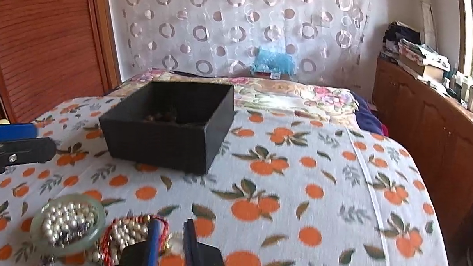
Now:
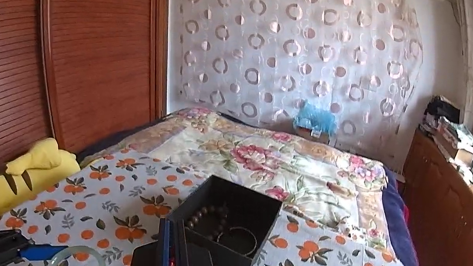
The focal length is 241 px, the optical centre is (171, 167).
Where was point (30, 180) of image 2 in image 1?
out of view
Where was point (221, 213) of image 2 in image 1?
[170, 117]
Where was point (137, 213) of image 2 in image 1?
[79, 141]
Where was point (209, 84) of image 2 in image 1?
[159, 50]
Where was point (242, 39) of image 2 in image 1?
[185, 0]
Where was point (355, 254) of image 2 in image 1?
[338, 134]
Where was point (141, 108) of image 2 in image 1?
[92, 81]
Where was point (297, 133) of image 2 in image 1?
[255, 76]
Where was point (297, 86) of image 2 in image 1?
[247, 35]
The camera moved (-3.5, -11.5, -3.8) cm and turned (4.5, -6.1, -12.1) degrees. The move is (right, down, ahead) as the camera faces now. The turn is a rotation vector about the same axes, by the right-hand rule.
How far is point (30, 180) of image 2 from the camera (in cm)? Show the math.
Same point in image 1: out of view, so can't triangulate
Depth by eye ≈ 65.5 cm
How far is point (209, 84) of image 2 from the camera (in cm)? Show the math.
Same point in image 1: (159, 50)
Lens distortion: too large to triangulate
Depth by eye ≈ 219.0 cm
